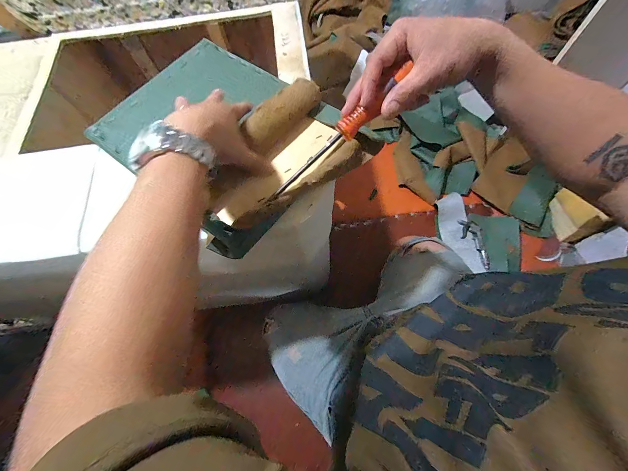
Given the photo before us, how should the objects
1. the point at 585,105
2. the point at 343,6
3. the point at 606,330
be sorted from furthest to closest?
the point at 343,6
the point at 585,105
the point at 606,330

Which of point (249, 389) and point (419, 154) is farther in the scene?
point (419, 154)

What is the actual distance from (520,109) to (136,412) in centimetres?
42.5

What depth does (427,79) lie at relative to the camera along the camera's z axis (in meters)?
0.276

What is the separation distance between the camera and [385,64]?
0.947 ft

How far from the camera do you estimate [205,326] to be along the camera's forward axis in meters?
0.868

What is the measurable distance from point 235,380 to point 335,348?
1.443 feet

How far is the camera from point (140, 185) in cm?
22.0

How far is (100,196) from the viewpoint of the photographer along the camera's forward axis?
40.0cm

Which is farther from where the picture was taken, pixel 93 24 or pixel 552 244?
pixel 552 244

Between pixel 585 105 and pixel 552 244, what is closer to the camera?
pixel 585 105

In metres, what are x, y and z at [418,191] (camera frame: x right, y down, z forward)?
(0.369, -0.155, 0.968)

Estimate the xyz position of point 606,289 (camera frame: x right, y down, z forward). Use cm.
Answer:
(27.0, 5.0, 25.2)

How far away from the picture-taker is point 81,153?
435 millimetres

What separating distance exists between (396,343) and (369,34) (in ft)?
3.635

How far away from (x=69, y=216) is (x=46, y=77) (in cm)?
52.8

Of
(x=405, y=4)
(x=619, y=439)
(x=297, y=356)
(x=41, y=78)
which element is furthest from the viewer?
(x=405, y=4)

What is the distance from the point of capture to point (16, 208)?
404 millimetres

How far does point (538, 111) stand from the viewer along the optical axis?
0.976 ft

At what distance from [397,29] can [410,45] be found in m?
0.020

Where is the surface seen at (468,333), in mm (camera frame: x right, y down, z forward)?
(177, 112, 312)

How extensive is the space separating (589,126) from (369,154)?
23.9 cm

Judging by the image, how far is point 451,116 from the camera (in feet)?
3.143
